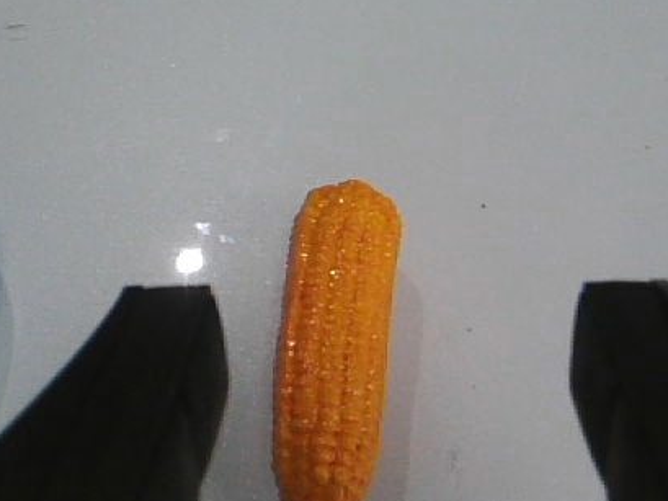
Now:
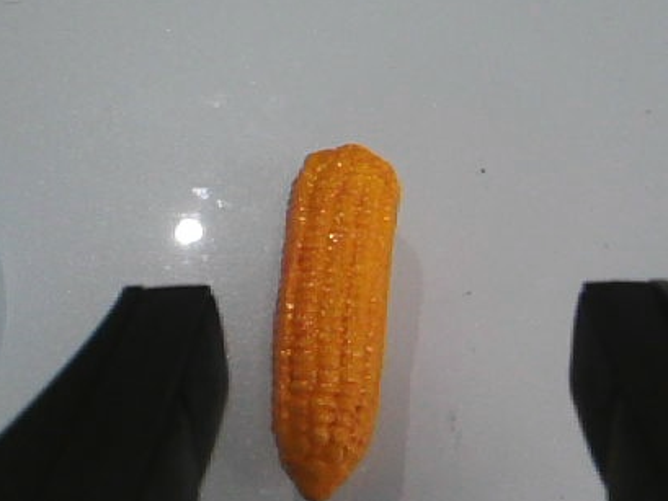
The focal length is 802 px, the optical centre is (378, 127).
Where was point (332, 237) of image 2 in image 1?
[333, 273]
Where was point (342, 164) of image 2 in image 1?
[343, 200]
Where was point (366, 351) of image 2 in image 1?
[367, 389]
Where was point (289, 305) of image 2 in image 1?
[290, 343]
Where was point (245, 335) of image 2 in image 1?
[246, 371]
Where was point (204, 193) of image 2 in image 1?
[207, 228]
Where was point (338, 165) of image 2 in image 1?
[340, 201]
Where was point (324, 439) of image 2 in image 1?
[324, 479]
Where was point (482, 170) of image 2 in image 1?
[483, 206]
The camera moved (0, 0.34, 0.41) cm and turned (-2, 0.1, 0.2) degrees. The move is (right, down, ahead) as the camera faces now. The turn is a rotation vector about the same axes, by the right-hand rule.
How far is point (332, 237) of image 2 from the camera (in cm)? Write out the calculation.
Match in image 1: (333, 273)
Lens distortion: small
With the camera's turn undone = (333, 273) rotated by (2, -0.1, -0.2) degrees = (332, 244)
Shift in y = 244 − 237 = 7 px, too small to triangulate
Estimated depth ≈ 30.8 cm
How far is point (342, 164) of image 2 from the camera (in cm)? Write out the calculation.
Match in image 1: (343, 200)
Lens distortion: small
With the camera's turn undone = (343, 200) rotated by (2, -0.1, -0.2) degrees = (342, 172)
Shift in y = 172 − 164 = 8 px, too small to triangulate
Estimated depth ≈ 32.8 cm
